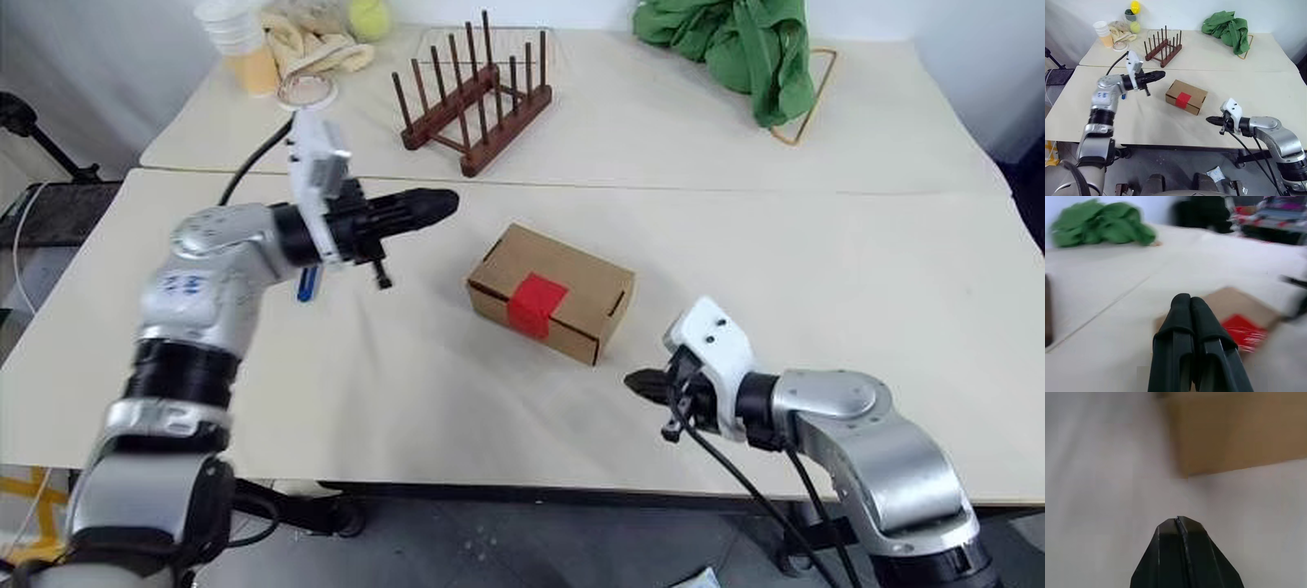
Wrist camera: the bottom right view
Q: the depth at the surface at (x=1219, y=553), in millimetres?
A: 68 mm
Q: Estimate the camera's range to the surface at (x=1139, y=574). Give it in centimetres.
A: 6.1 cm
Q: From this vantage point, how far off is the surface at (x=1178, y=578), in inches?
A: 2.3 in
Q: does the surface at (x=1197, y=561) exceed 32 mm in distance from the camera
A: yes
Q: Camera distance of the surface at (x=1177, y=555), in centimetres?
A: 6.5 cm
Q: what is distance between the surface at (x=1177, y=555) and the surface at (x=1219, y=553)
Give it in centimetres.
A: 1.3 cm
